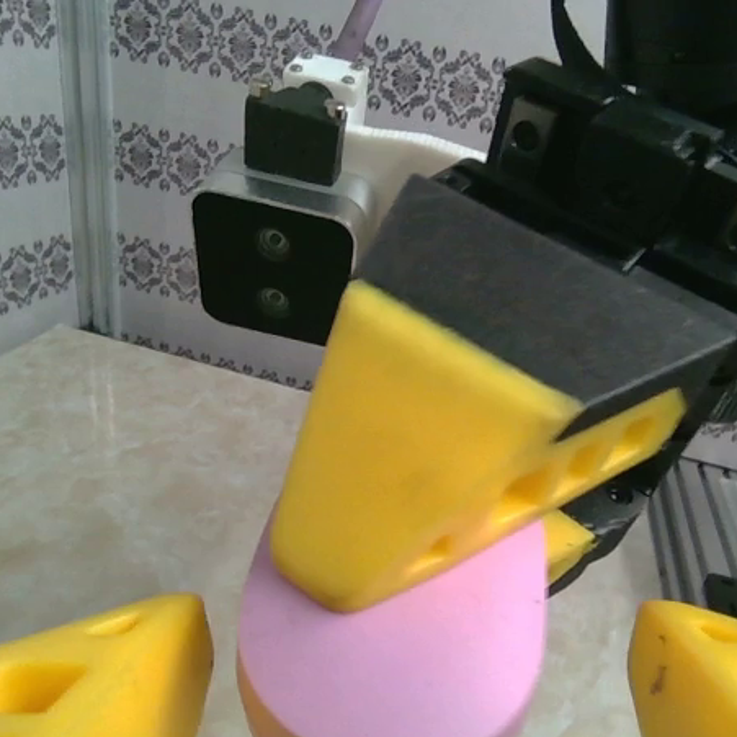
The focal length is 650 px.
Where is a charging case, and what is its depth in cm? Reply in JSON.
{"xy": [394, 654], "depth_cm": 7.9}
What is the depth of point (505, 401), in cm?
7.8
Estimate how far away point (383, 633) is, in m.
0.082
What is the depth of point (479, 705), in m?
0.074
